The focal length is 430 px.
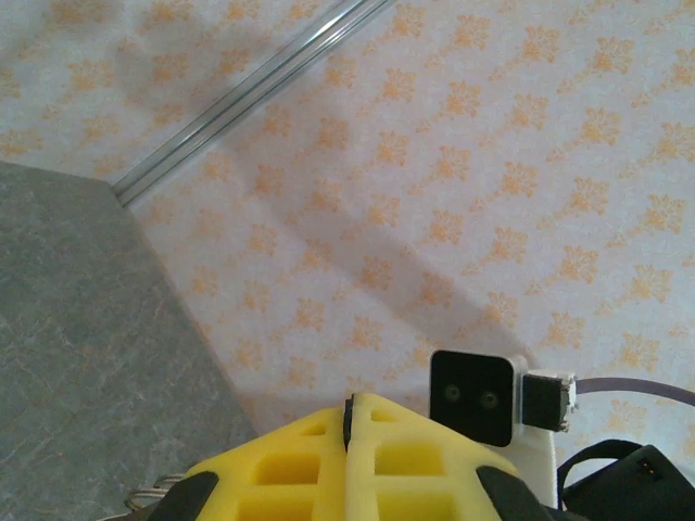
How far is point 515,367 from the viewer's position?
0.194 metres

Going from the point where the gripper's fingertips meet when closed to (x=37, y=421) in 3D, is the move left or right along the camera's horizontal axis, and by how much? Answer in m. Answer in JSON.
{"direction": "left", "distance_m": 0.272}

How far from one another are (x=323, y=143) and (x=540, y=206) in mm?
331

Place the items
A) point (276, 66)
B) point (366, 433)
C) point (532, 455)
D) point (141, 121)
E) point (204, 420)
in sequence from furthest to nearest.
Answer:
point (276, 66)
point (141, 121)
point (204, 420)
point (532, 455)
point (366, 433)

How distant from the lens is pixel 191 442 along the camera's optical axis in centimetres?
52.1

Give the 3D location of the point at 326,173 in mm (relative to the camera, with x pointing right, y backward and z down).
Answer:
(-25, -661, -137)

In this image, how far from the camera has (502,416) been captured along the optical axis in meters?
0.195

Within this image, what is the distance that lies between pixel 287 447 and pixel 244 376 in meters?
0.665

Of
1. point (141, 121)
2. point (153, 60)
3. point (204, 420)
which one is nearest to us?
point (153, 60)

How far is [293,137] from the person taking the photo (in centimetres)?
66.9

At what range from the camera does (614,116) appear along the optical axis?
572 mm

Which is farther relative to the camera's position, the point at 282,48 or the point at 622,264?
the point at 282,48

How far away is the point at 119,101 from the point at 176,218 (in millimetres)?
219

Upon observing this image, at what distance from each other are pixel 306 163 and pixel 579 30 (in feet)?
1.384

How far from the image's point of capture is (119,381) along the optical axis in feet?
1.572

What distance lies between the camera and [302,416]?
0.680 meters

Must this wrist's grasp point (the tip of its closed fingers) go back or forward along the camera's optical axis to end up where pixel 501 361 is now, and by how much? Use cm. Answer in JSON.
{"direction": "forward", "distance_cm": 10.2}

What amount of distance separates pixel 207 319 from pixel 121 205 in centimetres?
22.9

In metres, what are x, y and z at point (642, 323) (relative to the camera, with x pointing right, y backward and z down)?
(0.407, -0.574, 0.085)

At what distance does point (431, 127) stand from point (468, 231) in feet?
0.532

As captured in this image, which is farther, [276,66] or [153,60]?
[276,66]

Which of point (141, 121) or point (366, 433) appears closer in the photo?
point (366, 433)

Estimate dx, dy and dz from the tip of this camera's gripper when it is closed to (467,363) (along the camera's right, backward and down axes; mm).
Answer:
(59, -111, 14)

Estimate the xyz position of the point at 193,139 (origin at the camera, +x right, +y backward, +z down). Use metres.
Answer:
(-0.237, -0.680, -0.195)

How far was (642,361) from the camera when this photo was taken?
0.576m

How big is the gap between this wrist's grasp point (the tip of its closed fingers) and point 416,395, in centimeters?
58.4

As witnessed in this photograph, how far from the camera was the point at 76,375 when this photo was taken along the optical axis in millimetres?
437
